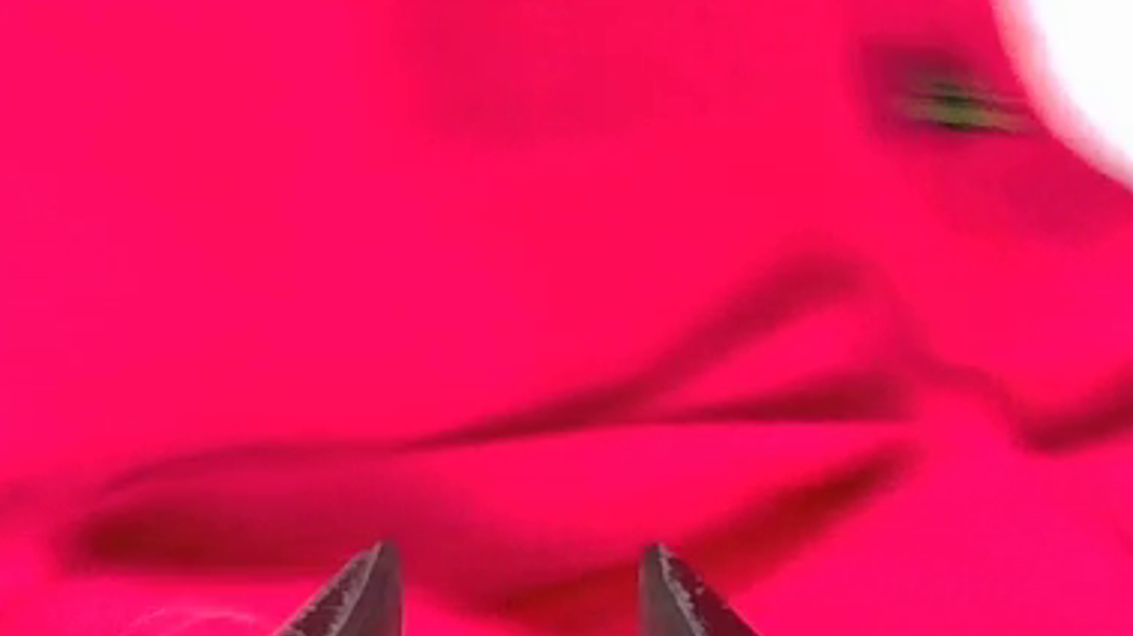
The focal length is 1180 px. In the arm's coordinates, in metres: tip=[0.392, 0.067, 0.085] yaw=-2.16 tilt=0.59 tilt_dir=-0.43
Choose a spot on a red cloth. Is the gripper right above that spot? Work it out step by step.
Red cloth: pixel (412, 166)
Going straight down, the gripper lands at: (557, 433)
Error right in the picture ≈ -0.024 m
Error up in the picture ≈ 0.047 m
Picture right, in the arm's axes = (cos(yaw), sin(yaw)) = (cos(-2.16), sin(-2.16)) = (-0.556, -0.831)
Picture up, in the arm's axes = (-sin(yaw), cos(yaw)) = (0.831, -0.556)
Move = error right * picture right + error up * picture up = -0.024 * (-0.556, -0.831) + 0.047 * (0.831, -0.556) = (0.052, -0.006) m
New position = tip + move = (0.392, 0.067) + (0.052, -0.006) = (0.444, 0.061) m
Distance to move = sqrt(0.052^2 + (-0.006)^2) = 0.052 m
Lined up (within 0.02 m)? 0.052 >= 0.02, so no
